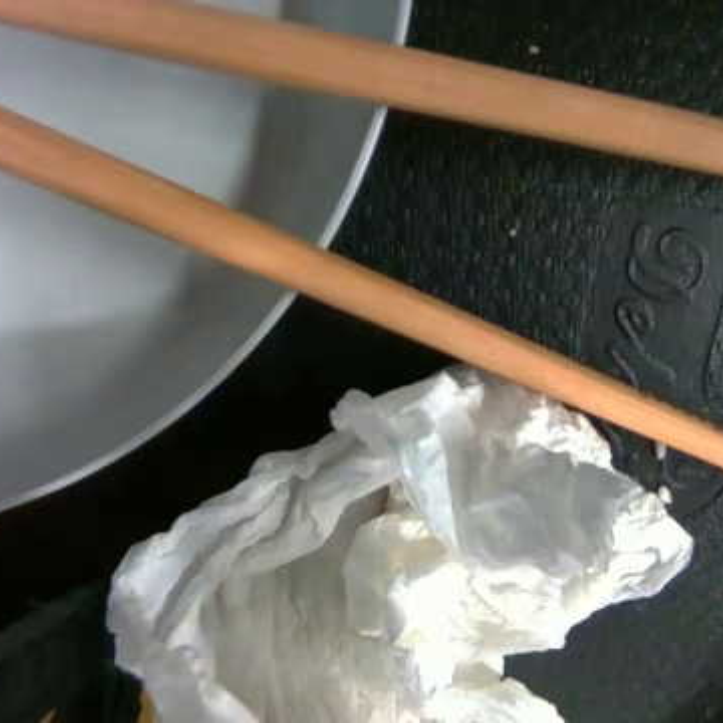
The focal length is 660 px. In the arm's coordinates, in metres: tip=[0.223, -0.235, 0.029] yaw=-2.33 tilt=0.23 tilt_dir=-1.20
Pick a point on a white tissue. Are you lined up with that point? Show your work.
White tissue: pixel (408, 553)
Where the gripper would land: (444, 582)
Error right in the image ≈ -0.006 m
Error up in the image ≈ 0.004 m
Image right, in the arm's axes = (cos(yaw), sin(yaw)) = (cos(-2.33), sin(-2.33)) = (-0.688, -0.725)
Image up, in the arm's axes = (-sin(yaw), cos(yaw)) = (0.725, -0.688)
Move = error right * image right + error up * image up = -0.006 * (-0.688, -0.725) + 0.004 * (0.725, -0.688) = (0.007, 0.002) m
Goal = tip + move = (0.223, -0.235) + (0.007, 0.002) = (0.230, -0.233) m
Distance to move = sqrt(0.007^2 + 0.002^2) = 0.007 m
Lined up (within 0.02 m)? 0.007 < 0.02, so yes
